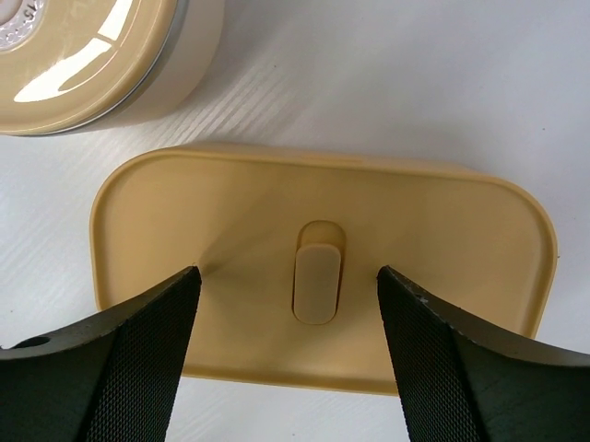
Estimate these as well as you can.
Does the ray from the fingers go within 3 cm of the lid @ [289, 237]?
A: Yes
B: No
A
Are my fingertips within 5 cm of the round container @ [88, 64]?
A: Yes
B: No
B
